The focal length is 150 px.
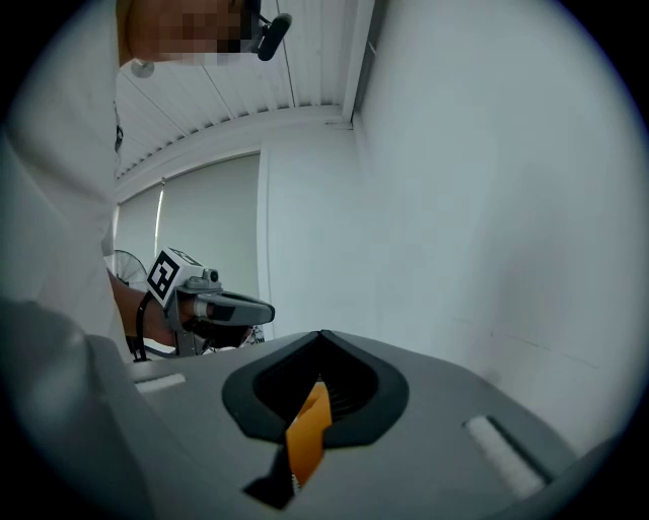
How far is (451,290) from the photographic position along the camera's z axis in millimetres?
492

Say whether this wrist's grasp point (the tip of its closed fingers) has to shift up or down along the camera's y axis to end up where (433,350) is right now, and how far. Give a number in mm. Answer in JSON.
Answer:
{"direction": "down", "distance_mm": 380}

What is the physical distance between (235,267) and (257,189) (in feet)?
2.961

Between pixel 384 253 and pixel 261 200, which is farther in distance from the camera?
pixel 261 200

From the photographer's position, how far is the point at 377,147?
106.9cm

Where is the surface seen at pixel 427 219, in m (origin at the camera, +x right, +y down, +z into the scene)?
(0.491, -0.178, 0.631)

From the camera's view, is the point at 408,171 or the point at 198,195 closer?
the point at 408,171

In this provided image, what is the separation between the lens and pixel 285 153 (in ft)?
4.652

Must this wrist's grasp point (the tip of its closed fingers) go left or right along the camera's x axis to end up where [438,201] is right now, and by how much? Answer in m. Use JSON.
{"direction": "right", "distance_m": 0.497}

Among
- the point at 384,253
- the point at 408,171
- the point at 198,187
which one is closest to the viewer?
the point at 408,171

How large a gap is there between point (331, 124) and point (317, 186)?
2.790 feet

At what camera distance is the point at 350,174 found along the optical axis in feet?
4.580

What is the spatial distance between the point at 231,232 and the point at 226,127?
128.3 centimetres

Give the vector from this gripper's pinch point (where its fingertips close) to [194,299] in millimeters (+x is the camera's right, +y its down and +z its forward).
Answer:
(-160, 0, 54)

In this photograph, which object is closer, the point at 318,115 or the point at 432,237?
the point at 432,237

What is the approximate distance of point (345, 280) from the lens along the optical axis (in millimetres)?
1354

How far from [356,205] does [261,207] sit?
3.001 ft

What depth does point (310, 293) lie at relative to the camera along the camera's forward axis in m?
1.355

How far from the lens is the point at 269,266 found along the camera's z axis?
1.371 m

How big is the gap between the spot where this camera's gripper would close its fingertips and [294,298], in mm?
1313

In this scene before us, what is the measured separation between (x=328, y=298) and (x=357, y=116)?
6.398ft

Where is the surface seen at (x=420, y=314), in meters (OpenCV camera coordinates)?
(0.504, 0.294, 0.692)

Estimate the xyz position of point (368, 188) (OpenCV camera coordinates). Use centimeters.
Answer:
(41.5, -63.2, 130.1)

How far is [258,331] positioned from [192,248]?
4.363ft

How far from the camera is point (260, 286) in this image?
4.453 ft

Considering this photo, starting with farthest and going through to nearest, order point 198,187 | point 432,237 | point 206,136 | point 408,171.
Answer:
1. point 198,187
2. point 206,136
3. point 408,171
4. point 432,237

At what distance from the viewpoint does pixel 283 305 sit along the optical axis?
4.443ft
